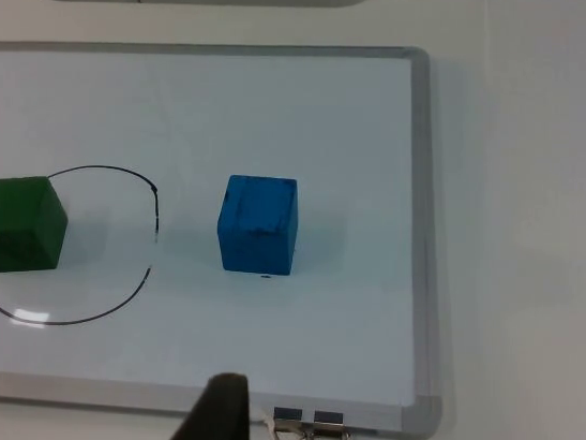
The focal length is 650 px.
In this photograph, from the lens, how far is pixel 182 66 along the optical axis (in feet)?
2.088

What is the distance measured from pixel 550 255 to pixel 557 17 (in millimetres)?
307

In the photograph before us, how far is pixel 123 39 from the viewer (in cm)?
68.3

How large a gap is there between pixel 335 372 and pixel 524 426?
0.114 m

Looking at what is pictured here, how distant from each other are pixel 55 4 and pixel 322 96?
0.347 meters

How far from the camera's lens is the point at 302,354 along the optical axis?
41.9cm

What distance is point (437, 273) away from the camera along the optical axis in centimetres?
46.2

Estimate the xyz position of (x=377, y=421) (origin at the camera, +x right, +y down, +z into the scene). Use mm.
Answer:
(50, 120, 387)

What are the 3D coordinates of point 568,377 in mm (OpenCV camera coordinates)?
(169, 97, 406)

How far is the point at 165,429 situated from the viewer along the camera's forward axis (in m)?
0.395

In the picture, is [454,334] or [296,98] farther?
[296,98]

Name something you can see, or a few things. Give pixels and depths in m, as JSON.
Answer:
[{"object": "blue cube", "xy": [257, 225], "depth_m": 0.428}, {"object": "green cube", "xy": [16, 222], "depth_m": 0.441}]

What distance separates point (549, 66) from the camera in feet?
2.013

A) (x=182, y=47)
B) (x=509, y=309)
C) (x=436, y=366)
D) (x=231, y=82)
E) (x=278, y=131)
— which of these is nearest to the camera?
(x=436, y=366)

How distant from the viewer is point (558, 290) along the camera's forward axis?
450 mm

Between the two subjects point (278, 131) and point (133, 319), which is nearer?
point (133, 319)

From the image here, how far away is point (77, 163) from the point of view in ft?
1.812

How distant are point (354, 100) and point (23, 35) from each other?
14.47 inches
